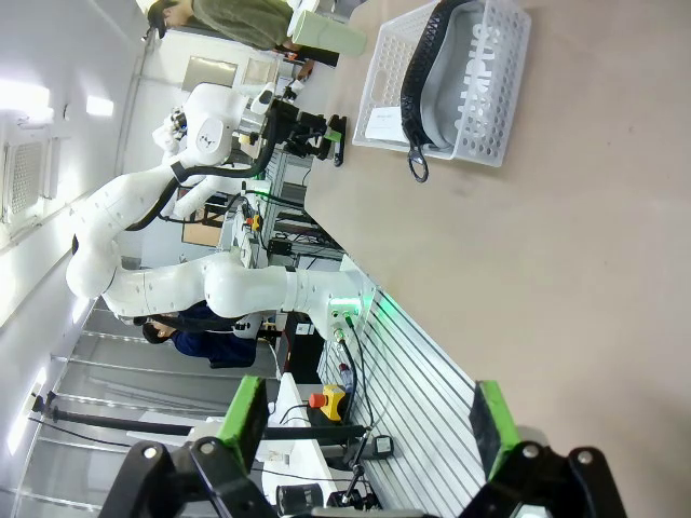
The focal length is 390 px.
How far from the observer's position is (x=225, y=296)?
886 millimetres

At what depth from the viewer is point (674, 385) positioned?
0.198 metres

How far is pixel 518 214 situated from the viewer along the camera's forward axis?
372 mm

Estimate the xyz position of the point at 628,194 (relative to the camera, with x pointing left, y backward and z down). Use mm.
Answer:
(-228, -253, -58)

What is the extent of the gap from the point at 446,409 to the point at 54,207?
3.275 metres

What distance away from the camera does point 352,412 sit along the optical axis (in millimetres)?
961

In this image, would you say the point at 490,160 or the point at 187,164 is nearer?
the point at 490,160

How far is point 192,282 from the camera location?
0.872 meters

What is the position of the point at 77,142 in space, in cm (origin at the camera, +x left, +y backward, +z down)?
(237.7, -274.9, -109.5)

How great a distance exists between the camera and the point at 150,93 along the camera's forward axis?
3.984m

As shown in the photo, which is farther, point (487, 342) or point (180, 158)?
point (180, 158)

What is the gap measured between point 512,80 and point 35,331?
3469 millimetres

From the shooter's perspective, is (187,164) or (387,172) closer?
(387,172)

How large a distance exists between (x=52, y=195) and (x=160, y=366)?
192.3 centimetres

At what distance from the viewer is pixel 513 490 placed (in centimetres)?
7.9

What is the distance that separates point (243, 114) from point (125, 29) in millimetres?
3862

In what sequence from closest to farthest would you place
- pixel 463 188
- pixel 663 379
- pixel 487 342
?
pixel 663 379, pixel 487 342, pixel 463 188

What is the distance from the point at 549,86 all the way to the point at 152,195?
0.758 meters

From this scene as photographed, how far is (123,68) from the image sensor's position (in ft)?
11.328

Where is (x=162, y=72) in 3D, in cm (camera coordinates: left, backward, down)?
(220.4, -392.0, -232.7)

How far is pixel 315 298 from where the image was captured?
3.242 feet

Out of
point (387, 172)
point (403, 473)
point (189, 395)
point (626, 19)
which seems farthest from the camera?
point (189, 395)

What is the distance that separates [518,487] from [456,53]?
0.438m
